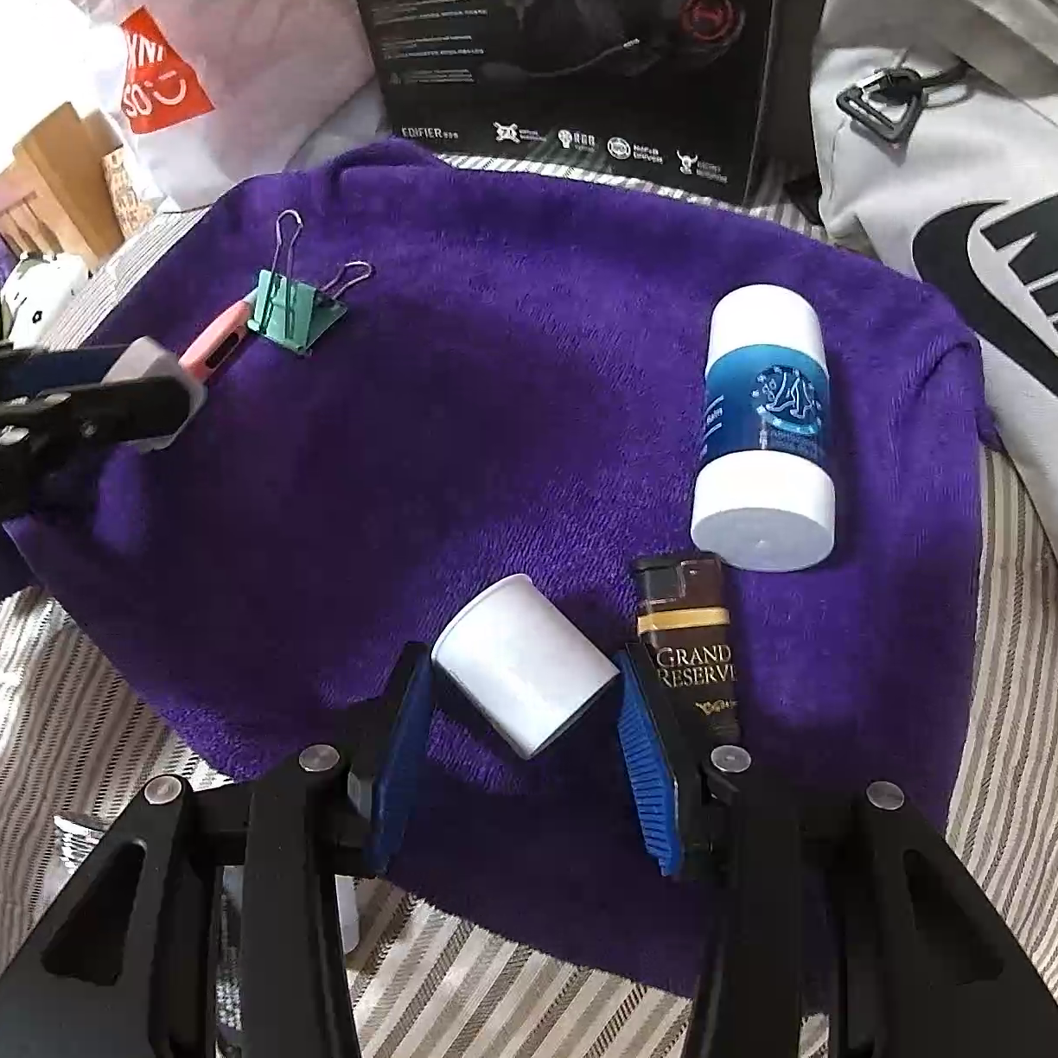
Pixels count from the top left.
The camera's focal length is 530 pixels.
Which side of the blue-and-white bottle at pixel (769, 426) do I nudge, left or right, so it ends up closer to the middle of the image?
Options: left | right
right
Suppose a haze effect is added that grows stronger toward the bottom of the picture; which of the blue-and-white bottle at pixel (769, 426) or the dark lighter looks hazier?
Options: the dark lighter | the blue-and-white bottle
the dark lighter
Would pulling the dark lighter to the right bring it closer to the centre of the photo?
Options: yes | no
no
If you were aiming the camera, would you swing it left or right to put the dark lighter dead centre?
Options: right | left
right
